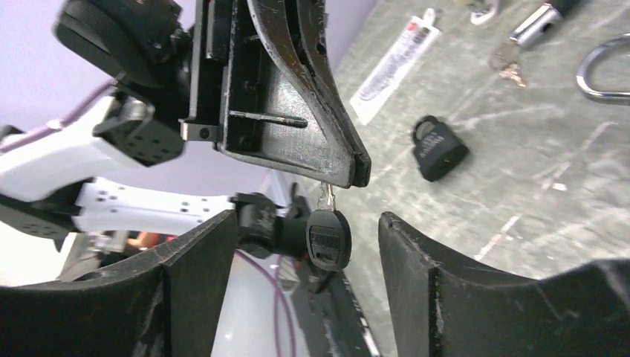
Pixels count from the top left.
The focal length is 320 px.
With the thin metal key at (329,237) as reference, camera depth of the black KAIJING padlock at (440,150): farther.
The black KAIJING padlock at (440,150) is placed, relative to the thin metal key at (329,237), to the right in this shot.
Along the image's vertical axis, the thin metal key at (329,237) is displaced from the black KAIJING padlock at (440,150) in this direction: down.
